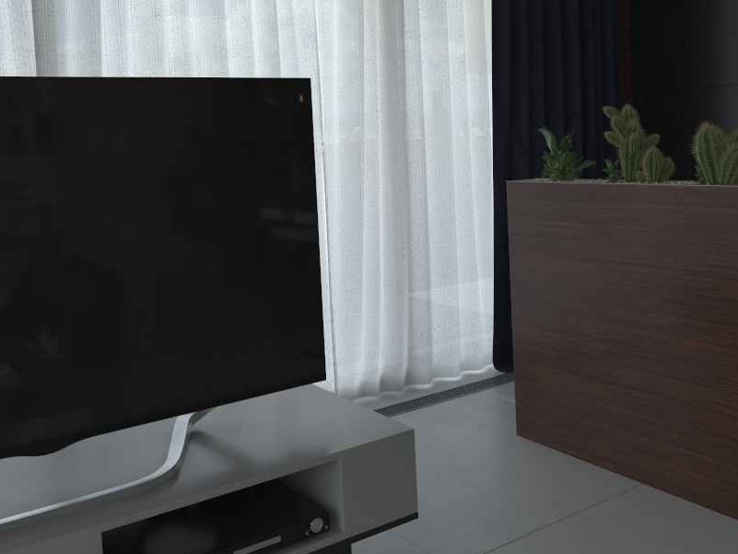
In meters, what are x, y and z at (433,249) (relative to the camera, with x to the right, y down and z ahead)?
(0.30, -0.13, 3.82)

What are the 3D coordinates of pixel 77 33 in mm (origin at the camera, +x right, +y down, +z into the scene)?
(-1024, -852, 2805)

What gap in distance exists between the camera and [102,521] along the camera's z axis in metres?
1.49

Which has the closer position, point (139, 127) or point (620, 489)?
point (139, 127)

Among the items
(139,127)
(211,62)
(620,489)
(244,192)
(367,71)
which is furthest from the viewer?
(367,71)

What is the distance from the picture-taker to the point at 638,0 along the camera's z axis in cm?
414

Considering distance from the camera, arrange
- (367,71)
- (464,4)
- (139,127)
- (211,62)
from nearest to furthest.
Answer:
(139,127), (211,62), (367,71), (464,4)

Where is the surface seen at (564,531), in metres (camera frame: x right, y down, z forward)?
(0.56, 0.72, 2.42)

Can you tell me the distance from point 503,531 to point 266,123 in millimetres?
1393

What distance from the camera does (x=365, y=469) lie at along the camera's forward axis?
1781mm

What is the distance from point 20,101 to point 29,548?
777 mm

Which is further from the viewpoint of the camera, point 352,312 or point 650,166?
point 352,312

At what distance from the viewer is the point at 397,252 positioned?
3642 millimetres

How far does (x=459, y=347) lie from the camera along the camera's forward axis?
3897 mm

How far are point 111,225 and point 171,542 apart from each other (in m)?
0.63

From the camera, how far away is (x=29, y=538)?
144cm

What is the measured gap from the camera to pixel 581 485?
2.71m

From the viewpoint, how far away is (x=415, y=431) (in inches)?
128

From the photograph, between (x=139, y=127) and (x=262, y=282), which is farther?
(x=262, y=282)

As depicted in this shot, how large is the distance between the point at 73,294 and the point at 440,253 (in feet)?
7.86

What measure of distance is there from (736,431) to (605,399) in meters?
0.47

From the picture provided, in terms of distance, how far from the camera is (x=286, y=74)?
3267 mm

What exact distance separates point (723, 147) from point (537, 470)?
1239 mm
